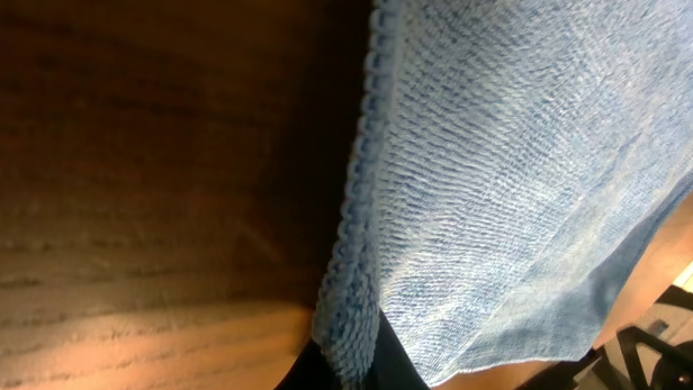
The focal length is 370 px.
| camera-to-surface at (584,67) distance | 10.3 centimeters |
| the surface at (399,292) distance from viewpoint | 11.0 centimeters |
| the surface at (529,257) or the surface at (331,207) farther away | The surface at (529,257) |
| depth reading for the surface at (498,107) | 9.1 centimeters |
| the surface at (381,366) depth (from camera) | 6.2 centimeters |
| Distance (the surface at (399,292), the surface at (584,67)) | 8.5 centimeters |
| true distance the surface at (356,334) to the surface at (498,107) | 6.5 centimeters |
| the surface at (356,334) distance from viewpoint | 7.4 centimeters |
